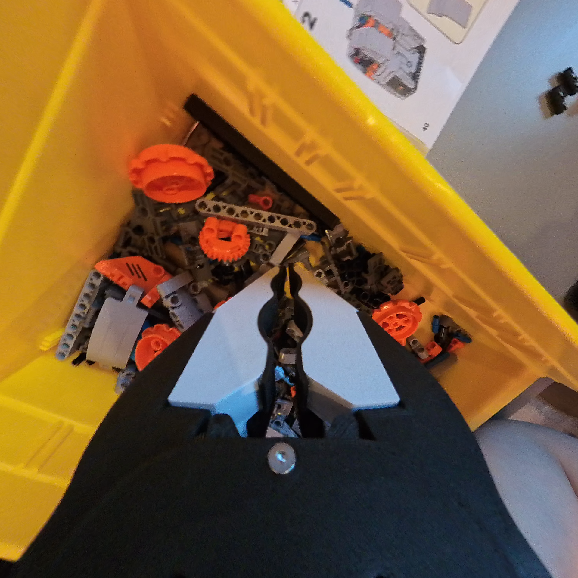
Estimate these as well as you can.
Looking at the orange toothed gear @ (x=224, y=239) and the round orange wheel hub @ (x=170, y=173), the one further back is the orange toothed gear.
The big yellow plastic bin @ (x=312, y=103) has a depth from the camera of 6.6 centimeters.
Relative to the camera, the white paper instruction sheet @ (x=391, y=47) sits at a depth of 13.6 centimeters.
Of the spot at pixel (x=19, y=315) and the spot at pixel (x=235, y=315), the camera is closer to the spot at pixel (x=235, y=315).
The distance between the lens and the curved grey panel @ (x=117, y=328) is 15.0 centimeters.
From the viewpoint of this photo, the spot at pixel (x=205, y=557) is 3.8 centimeters away.
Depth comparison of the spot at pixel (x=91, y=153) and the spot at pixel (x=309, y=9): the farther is the spot at pixel (x=309, y=9).
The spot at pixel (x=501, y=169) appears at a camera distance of 16.7 centimeters.
